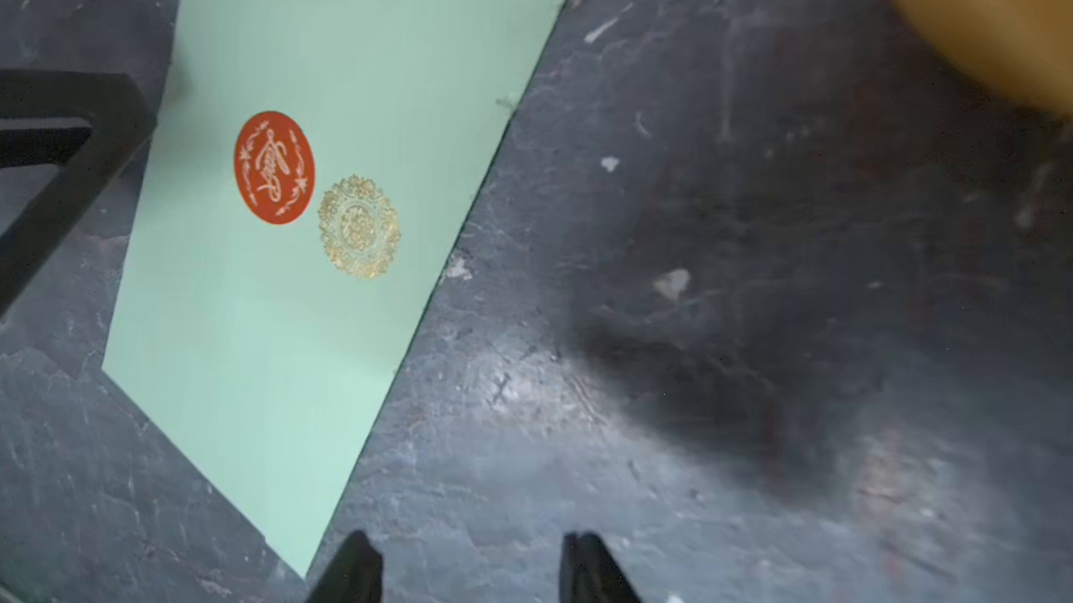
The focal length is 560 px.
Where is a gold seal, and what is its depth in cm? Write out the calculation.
Pixel: (361, 231)
Endpoints: (344, 270), (373, 183)
Size in pixels = √((373 - 344)² + (270 - 183)²) = 92 px
Real size ≈ 2.5 cm
Depth = focal length × real size / size in pixels = 560 × 2.5 / 92 = 15.2 cm
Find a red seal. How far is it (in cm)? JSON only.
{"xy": [272, 159], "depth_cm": 16.0}
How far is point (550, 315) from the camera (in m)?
0.131
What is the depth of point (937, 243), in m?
0.098
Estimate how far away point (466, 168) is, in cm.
13.4
